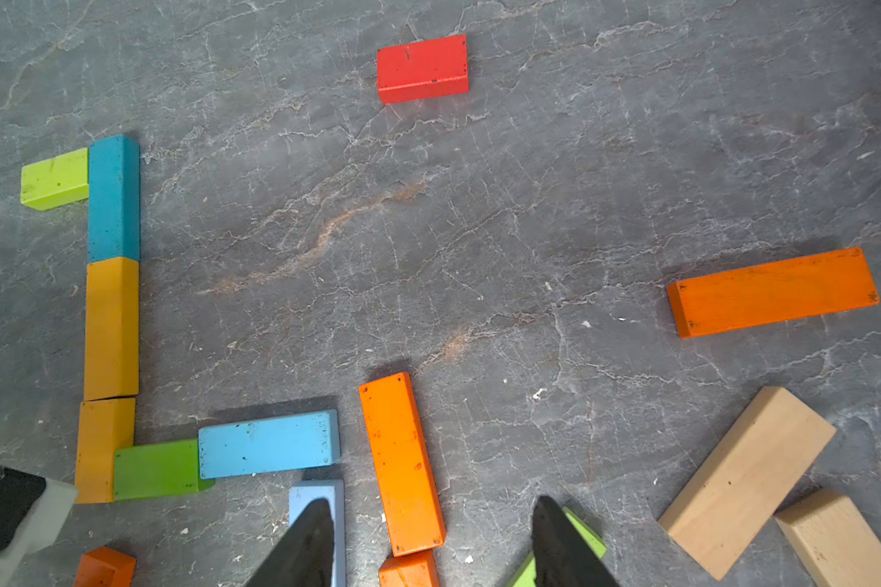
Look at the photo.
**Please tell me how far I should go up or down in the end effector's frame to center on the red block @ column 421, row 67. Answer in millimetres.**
103 millimetres up

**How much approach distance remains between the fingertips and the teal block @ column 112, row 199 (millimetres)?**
224 millimetres

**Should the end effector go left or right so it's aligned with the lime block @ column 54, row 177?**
left

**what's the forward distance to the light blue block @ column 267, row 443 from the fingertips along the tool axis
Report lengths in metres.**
0.115 metres

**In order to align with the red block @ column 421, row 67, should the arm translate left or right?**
left

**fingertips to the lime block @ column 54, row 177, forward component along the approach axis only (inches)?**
9.6 inches

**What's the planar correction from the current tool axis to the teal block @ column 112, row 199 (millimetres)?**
237 millimetres to the left, 25 millimetres up

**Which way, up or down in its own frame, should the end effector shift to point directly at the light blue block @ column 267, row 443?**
down

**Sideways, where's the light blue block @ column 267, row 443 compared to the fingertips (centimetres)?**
10.3 centimetres to the left

